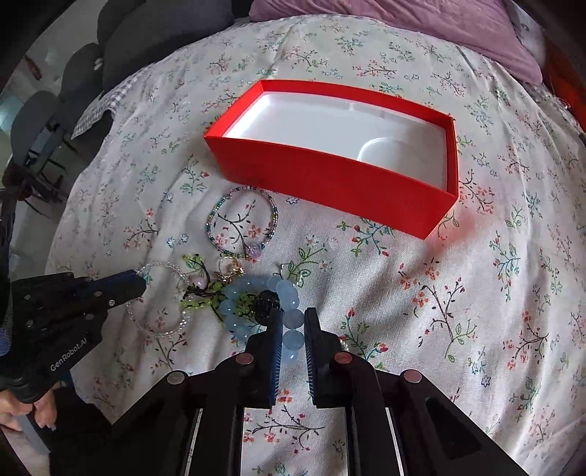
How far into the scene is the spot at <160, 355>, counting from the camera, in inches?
about 5.9 in
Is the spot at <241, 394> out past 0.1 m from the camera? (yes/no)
no
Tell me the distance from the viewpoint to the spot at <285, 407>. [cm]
about 12.7 cm
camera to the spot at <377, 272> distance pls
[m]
about 0.146 m
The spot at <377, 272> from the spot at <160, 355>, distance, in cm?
about 18.0 cm
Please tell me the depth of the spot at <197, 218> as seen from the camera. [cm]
about 18.5 cm
